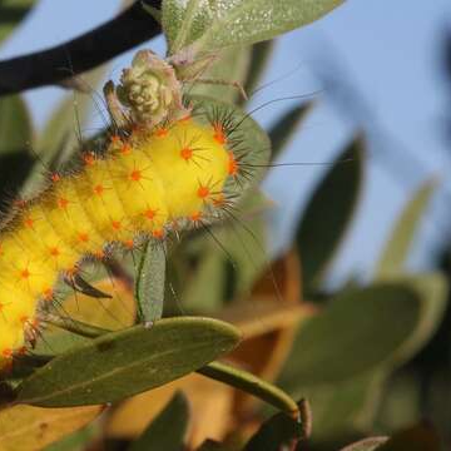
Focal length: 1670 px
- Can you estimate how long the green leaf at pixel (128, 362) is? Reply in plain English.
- The maximum extent of the green leaf at pixel (128, 362) is roughly 3.6 centimeters.
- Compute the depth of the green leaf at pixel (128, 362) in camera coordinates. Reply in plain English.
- The z-distance from the camera to the green leaf at pixel (128, 362) is 26.5 centimeters.
